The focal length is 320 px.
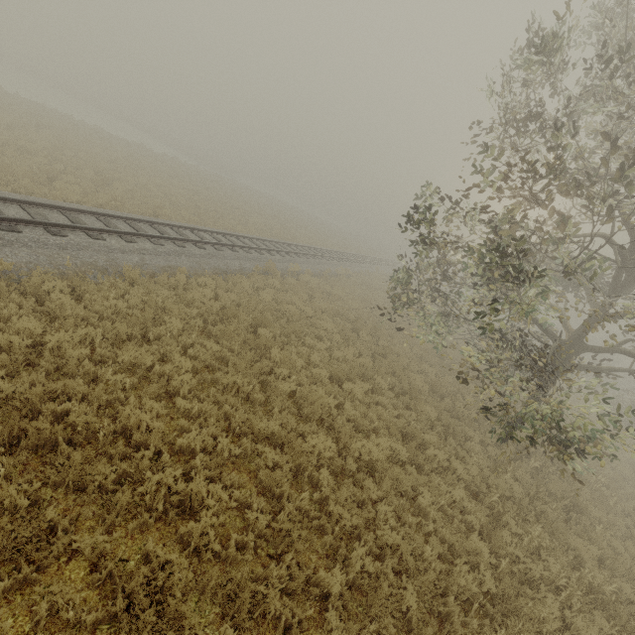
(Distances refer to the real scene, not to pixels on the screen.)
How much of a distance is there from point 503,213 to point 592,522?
10.3m

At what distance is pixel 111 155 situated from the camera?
24.6m

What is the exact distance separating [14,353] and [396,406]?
397 inches

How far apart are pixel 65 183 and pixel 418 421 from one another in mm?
18333

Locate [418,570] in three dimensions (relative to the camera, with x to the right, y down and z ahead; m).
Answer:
(1.91, 4.80, 6.04)

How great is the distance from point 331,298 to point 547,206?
38.6ft

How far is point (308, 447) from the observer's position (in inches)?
259

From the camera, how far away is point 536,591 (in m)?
6.33

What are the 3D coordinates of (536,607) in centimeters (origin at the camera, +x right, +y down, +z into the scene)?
(398, 527, 577)

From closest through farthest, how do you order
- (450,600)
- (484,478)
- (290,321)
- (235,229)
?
(450,600) < (484,478) < (290,321) < (235,229)

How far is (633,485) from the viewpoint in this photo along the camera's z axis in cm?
1422

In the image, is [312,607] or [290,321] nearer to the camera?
[312,607]

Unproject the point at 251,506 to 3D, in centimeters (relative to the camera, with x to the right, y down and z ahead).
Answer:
(-113, 324, 544)

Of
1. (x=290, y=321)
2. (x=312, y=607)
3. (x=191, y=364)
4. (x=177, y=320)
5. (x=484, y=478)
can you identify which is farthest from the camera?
(x=290, y=321)

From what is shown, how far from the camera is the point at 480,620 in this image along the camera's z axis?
18.4 ft

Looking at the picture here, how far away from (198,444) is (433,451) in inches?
243

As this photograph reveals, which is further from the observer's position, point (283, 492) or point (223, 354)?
point (223, 354)

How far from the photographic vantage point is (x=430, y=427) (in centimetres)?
1010

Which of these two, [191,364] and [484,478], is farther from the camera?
[484,478]

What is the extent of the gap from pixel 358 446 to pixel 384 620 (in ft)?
10.3

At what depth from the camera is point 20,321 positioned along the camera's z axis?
19.9 ft

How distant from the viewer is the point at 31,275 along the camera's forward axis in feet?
25.3
